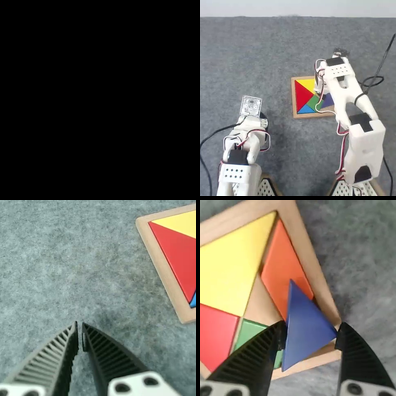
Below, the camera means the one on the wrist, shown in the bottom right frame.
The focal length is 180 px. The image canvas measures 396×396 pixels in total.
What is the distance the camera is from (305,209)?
10.7 cm

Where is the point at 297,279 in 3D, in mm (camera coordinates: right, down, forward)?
(0, -12, 124)

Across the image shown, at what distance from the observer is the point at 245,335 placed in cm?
14.7

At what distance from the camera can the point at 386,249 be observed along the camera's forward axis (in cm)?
11.6

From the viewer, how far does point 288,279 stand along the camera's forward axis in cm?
12.4

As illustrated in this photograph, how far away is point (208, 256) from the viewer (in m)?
0.12

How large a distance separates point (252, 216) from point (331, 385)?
0.16 metres

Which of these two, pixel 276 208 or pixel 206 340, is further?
pixel 206 340

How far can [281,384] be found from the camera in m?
0.18

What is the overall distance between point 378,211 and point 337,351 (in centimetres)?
10.2

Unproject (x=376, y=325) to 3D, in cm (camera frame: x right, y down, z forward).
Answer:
(6.0, 2.1, 14.3)

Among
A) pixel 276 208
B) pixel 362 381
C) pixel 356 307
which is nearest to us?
pixel 362 381

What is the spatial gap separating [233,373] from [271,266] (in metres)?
0.07

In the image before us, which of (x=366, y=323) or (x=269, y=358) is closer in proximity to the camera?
(x=269, y=358)

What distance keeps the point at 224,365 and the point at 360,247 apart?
0.330 feet

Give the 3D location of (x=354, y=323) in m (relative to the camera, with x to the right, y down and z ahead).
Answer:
(0.043, 0.020, 0.144)

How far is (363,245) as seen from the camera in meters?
0.12

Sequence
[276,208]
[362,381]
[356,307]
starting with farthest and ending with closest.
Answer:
[356,307] > [276,208] > [362,381]

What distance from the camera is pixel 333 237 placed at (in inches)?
4.48

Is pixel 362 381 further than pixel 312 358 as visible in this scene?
No

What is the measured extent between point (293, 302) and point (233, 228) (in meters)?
0.06

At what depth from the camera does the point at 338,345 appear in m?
0.12
